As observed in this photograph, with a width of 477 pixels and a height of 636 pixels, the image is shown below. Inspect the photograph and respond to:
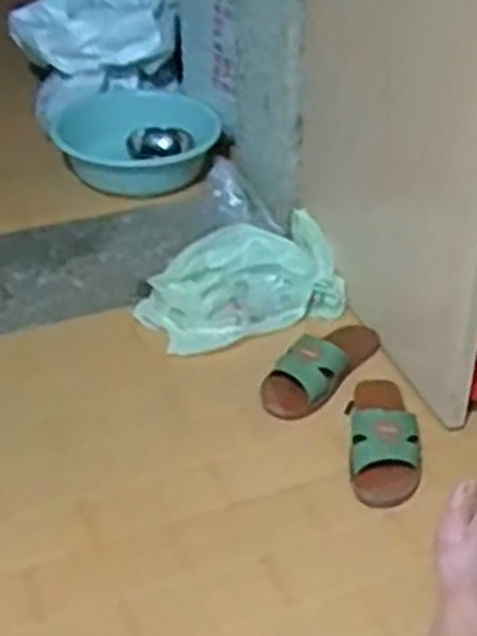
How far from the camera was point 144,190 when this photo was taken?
5.677 feet

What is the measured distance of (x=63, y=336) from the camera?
140.3 centimetres

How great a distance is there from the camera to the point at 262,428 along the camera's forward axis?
1268 millimetres

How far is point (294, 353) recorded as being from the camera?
1.328 m

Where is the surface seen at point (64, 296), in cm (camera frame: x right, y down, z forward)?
(-26.2, -3.1, 150.9)

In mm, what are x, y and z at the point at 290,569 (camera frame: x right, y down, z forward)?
(57, 275, 1053)

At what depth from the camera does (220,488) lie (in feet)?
3.909

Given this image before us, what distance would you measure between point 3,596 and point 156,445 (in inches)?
11.45

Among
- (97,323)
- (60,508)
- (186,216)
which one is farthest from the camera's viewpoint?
(186,216)

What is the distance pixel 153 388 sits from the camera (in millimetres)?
1340

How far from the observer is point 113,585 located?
41.90 inches

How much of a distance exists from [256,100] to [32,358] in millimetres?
536

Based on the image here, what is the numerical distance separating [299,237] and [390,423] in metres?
0.452

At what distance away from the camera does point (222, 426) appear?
4.205ft

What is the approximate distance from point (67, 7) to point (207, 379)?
3.120ft

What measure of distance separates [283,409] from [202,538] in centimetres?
23.2

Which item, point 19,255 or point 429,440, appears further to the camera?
point 19,255

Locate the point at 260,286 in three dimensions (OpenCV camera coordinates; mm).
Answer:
(34, -48, 1503)

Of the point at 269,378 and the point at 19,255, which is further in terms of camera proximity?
the point at 19,255

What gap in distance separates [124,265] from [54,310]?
0.132m

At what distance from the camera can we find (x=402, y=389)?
1.287 metres

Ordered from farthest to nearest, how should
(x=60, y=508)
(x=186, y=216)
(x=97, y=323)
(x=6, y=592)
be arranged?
1. (x=186, y=216)
2. (x=97, y=323)
3. (x=60, y=508)
4. (x=6, y=592)

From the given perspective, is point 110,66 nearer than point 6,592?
No
